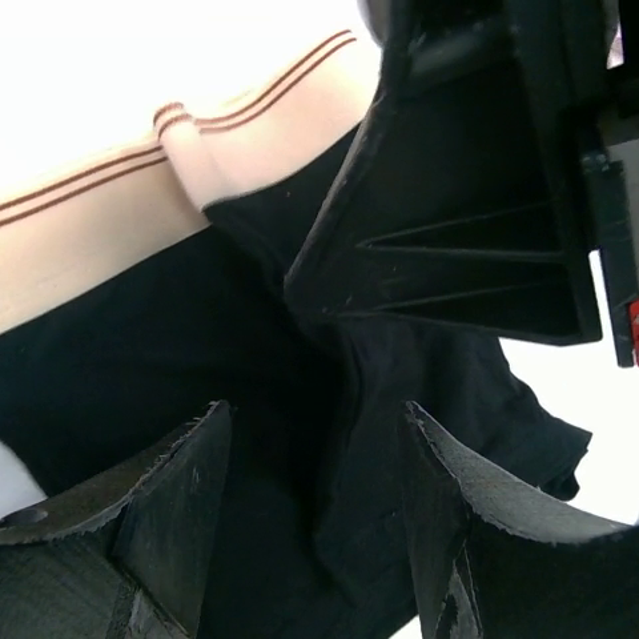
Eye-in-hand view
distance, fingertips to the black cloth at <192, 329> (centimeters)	5.6
